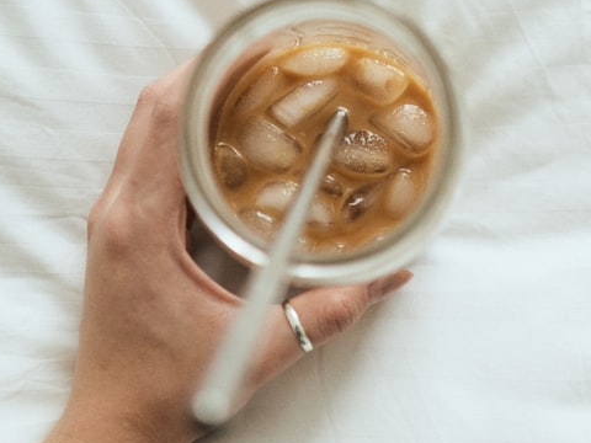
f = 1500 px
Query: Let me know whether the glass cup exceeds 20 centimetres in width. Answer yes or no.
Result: No.
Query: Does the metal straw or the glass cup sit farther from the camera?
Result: the glass cup
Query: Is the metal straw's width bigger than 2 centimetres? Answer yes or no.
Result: No.
